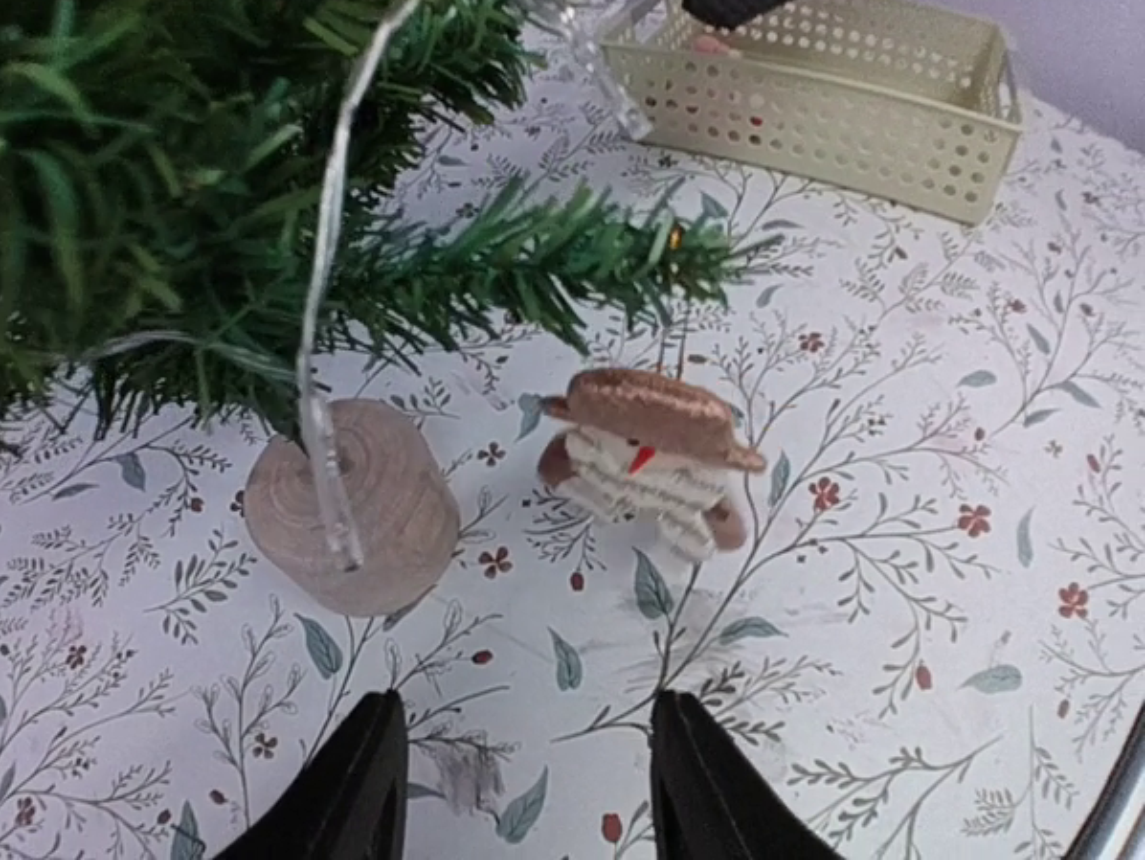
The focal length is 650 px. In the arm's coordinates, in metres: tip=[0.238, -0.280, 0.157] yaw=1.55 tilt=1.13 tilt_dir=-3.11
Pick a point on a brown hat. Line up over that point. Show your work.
Brown hat: at (648, 408)
Going straight down, the gripper lands at: (573, 790)
Error right in the picture: about 0.027 m
Error up in the picture: about 0.080 m
Picture right, in the arm's axes = (cos(yaw), sin(yaw)) = (cos(1.55), sin(1.55)) = (0.021, 1.000)
Picture up, in the arm's axes = (-sin(yaw), cos(yaw)) = (-1.000, 0.021)
Move = error right * picture right + error up * picture up = 0.027 * (0.021, 1.000) + 0.080 * (-1.000, 0.021) = (-0.079, 0.029) m
Goal = tip + move = (0.238, -0.280) + (-0.079, 0.029) = (0.159, -0.251) m
Length of the move = sqrt((-0.079)^2 + 0.029^2) = 0.084 m
Lined up before moving (within 0.02 m)? 0.084 >= 0.02, so no
